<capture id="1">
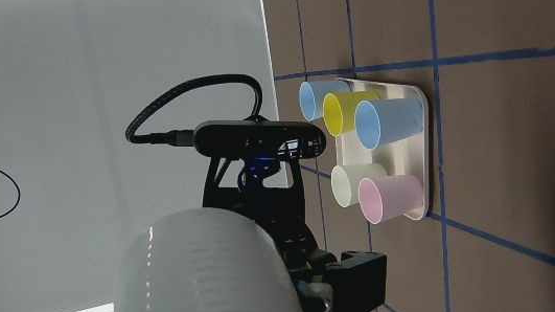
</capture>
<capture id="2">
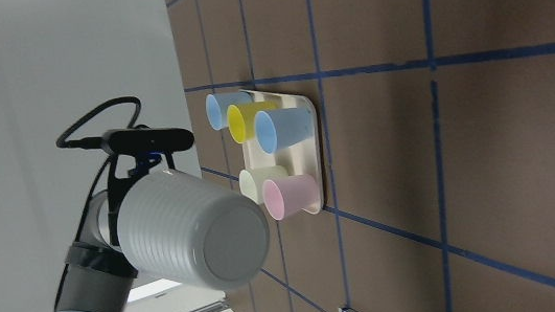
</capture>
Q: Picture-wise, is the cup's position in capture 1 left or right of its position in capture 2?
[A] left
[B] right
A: [B]
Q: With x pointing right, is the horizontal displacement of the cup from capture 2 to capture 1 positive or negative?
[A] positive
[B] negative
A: [A]
